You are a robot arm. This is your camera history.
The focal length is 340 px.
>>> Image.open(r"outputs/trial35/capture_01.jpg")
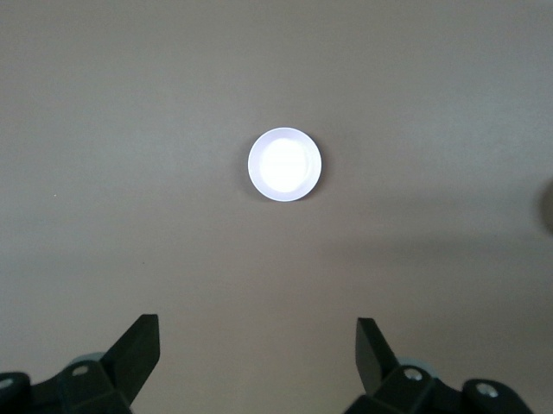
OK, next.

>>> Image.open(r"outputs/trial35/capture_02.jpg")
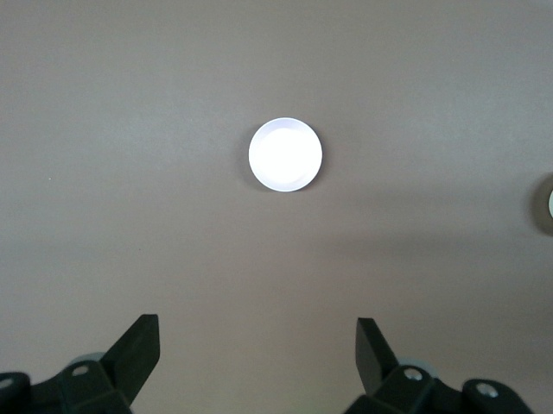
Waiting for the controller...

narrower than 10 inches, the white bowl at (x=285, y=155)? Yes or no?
yes
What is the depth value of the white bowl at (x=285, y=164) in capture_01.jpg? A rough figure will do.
23 inches
